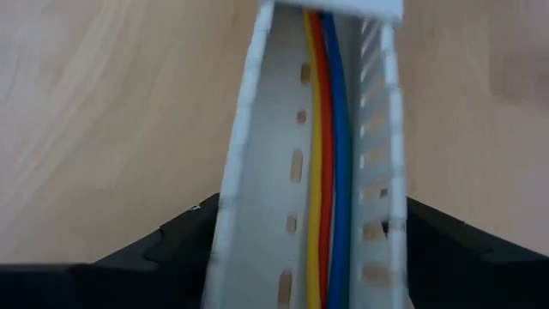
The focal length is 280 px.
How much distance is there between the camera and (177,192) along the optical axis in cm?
11.9

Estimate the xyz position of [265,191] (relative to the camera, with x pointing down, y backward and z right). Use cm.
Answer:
(1.4, -11.0, -0.4)

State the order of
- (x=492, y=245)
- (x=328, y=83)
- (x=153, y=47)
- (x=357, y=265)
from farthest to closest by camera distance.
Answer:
(x=153, y=47) → (x=328, y=83) → (x=357, y=265) → (x=492, y=245)

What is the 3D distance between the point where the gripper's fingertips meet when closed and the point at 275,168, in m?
0.018

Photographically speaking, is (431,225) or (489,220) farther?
(489,220)

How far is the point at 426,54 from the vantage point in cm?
15.4

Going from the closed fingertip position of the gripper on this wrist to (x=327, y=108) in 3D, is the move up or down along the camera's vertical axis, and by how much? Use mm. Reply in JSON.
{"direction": "up", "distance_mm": 39}

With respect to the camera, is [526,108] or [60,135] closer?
[60,135]

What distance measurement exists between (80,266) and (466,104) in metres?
0.173

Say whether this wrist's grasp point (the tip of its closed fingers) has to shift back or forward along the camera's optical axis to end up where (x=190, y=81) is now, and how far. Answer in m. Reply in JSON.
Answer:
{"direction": "forward", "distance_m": 0.026}

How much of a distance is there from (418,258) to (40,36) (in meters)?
0.190

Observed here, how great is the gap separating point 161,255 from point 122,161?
0.076 metres

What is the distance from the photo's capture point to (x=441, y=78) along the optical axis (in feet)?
0.490

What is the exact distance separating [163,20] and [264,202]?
11.2 centimetres

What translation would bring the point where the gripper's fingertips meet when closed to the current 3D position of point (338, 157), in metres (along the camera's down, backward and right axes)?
(-0.019, -0.001, 0.015)

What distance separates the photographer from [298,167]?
116 mm

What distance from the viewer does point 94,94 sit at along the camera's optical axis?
129 millimetres

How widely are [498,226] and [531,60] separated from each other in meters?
0.104

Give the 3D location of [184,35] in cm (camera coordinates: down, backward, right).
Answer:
(-6.3, -14.4, -4.8)

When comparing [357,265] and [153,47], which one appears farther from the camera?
[153,47]

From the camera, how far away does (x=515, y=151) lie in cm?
13.9

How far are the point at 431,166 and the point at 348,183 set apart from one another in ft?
0.174

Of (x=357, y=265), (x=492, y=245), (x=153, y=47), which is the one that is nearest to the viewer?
(x=492, y=245)

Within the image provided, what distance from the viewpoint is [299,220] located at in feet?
0.361

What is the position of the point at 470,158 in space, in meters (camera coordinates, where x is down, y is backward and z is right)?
(0.001, -0.136, 0.096)

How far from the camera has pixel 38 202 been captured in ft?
0.369

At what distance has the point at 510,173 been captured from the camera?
0.135 meters
